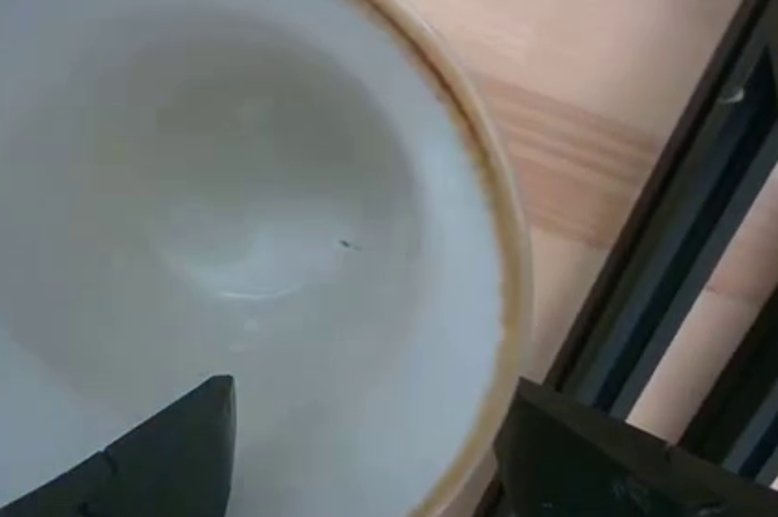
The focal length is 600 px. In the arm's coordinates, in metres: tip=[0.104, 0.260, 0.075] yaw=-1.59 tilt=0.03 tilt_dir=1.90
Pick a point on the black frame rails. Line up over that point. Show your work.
Black frame rails: pixel (709, 235)
Spot straight below the gripper: (345, 252)
Error right in the image ≈ 0.101 m
Error up in the image ≈ 0.012 m
Image right, in the arm's axes = (cos(yaw), sin(yaw)) = (cos(-1.59), sin(-1.59)) = (-0.019, -1.000)
Image up, in the arm's axes = (-sin(yaw), cos(yaw)) = (1.000, -0.019)
Move = error right × image right + error up × image up = 0.101 × (-0.019, -1.000) + 0.012 × (1.000, -0.019) = (0.010, -0.101) m
Goal = tip + move = (0.104, 0.260) + (0.010, -0.101) = (0.114, 0.159) m
Distance to move = √(0.010² + (-0.101)²) = 0.101 m
Lined up already (within 0.02 m)? 0.101 ≥ 0.02, so no
